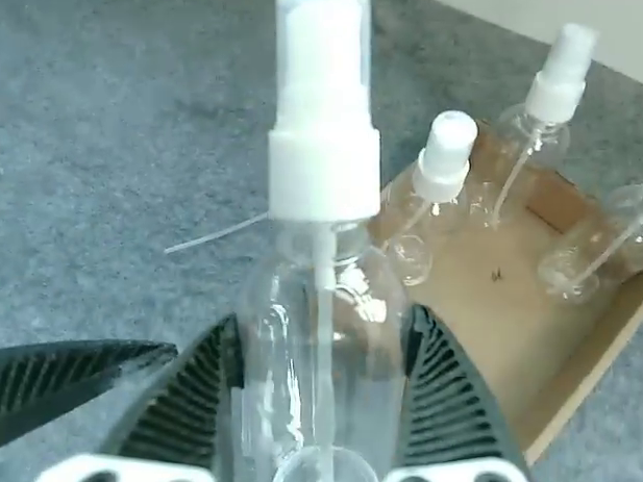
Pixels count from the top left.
direct distance the spot at (92, 431)–the spot at (101, 297) (centimeters) ... 8.1
which farther the spot at (515, 19) or the spot at (395, 249) ... spot at (515, 19)
line length the spot at (395, 249) to the spot at (515, 19) (centimeters) ... 23.6
viewer distance to the spot at (624, 314) (centimeters) ... 24.9
more distant: the spot at (414, 137) or the spot at (92, 431) ... spot at (414, 137)
closest between the spot at (579, 32) and the spot at (101, 297) ... spot at (579, 32)
